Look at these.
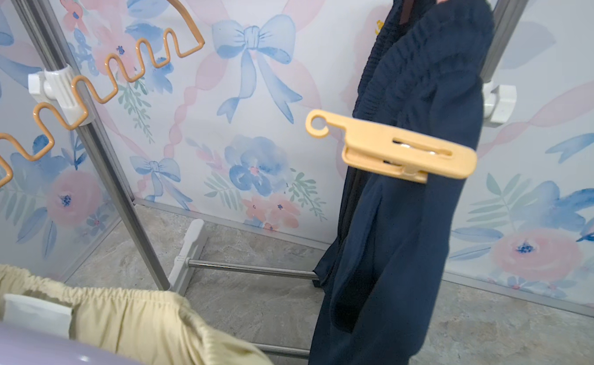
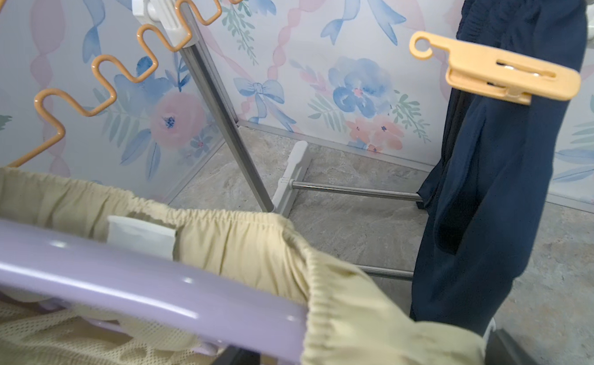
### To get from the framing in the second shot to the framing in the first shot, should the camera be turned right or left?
right

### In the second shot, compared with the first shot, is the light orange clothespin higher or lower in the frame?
higher

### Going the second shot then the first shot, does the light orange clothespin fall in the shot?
yes

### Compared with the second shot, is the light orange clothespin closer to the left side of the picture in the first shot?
yes

